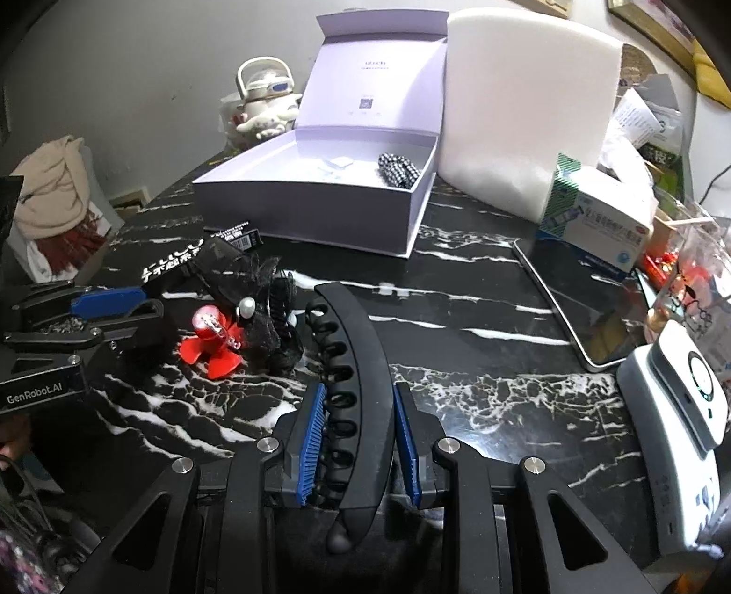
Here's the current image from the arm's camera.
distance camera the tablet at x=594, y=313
0.180 m

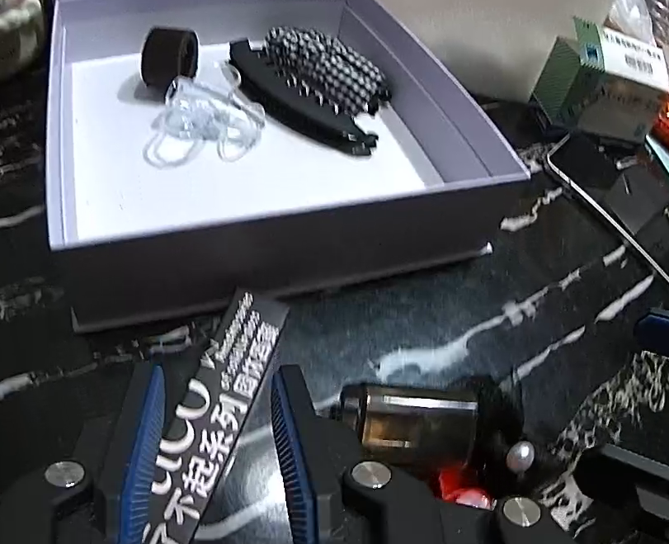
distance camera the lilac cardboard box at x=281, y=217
0.190 m

